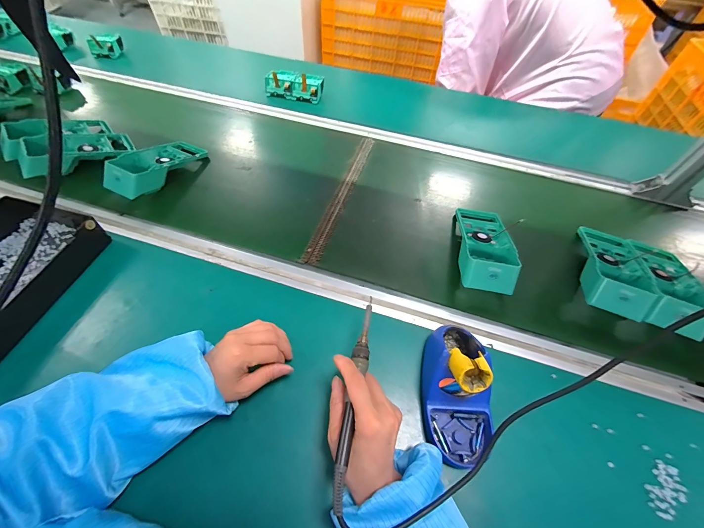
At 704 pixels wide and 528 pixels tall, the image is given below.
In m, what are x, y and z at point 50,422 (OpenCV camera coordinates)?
(-0.292, 0.154, 0.289)

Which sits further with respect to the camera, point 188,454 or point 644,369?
point 644,369

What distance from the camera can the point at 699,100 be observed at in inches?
40.68

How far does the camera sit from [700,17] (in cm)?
167.4

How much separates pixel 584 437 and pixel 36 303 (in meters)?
0.741

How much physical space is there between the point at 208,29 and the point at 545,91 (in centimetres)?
171.1

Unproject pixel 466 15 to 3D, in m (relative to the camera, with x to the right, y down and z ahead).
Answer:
(0.323, -0.701, 0.842)

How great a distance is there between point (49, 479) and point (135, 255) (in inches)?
12.00

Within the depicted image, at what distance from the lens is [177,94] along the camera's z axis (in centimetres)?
80.2

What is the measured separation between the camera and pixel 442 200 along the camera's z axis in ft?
2.005

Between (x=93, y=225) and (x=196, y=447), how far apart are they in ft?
1.194

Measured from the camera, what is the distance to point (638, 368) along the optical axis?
0.421 meters

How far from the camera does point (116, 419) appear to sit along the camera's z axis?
11.54 inches

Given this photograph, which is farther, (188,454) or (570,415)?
(570,415)

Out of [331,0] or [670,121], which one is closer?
[670,121]

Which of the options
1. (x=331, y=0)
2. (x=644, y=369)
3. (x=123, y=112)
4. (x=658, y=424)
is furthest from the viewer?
(x=331, y=0)

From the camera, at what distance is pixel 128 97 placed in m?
0.805

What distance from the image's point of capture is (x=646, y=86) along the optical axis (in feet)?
5.087

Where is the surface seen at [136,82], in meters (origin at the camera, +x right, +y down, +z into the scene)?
(-0.603, -0.508, 0.834)

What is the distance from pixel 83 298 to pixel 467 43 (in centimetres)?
108.0

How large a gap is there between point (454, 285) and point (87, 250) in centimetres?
58.3

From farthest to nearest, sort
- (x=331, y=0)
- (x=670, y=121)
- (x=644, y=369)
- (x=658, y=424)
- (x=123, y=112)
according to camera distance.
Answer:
(x=331, y=0), (x=670, y=121), (x=123, y=112), (x=644, y=369), (x=658, y=424)

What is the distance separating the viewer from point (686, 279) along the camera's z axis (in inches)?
19.03
